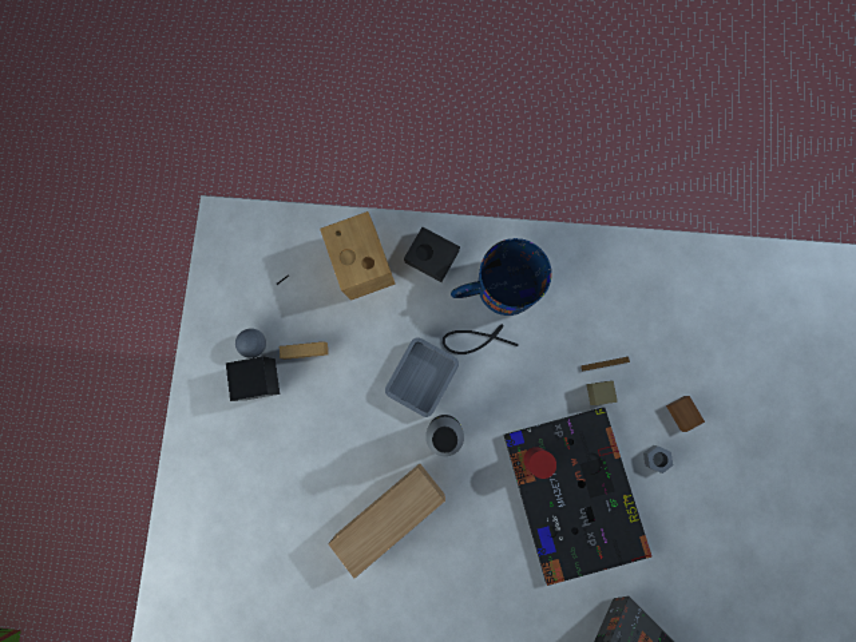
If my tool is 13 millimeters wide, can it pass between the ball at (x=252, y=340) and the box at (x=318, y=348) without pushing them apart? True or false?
True
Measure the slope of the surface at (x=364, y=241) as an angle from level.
0 degrees
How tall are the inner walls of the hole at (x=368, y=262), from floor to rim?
9 millimeters
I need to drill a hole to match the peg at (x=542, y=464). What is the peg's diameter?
35 millimeters
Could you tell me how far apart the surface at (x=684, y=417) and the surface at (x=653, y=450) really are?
63 millimeters
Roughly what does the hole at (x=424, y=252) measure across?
25 millimeters
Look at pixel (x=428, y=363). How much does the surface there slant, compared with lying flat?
0 degrees
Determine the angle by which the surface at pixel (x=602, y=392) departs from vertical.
89 degrees
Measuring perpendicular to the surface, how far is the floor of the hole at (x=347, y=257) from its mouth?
4 millimeters
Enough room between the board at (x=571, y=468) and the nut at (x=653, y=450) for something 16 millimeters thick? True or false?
True
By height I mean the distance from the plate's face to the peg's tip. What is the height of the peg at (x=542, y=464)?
48 millimeters
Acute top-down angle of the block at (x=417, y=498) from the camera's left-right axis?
40 degrees
